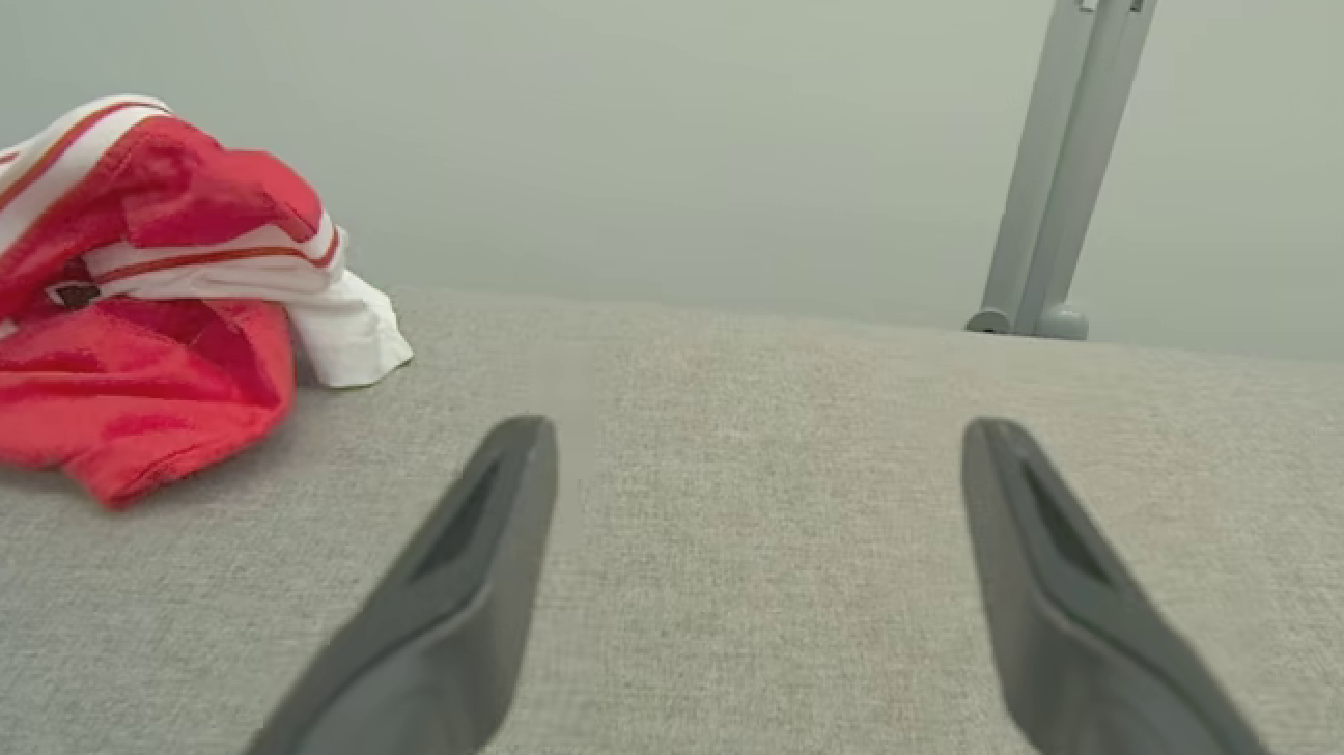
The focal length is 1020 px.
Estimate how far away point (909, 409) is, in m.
0.380
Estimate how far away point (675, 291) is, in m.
0.707
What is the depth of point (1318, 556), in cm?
33.1
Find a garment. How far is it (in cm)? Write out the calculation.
Pixel: (32, 297)
Edge pixels: (35, 136), (73, 474)
Apparent size = √((73 − 35)² + (474 − 136)²) = 340 px
Actual size ≈ 9.5 cm
Distance from the camera = focal length × actual size ÷ apparent size = 1020 × 9.5 ÷ 340 = 28.5 cm
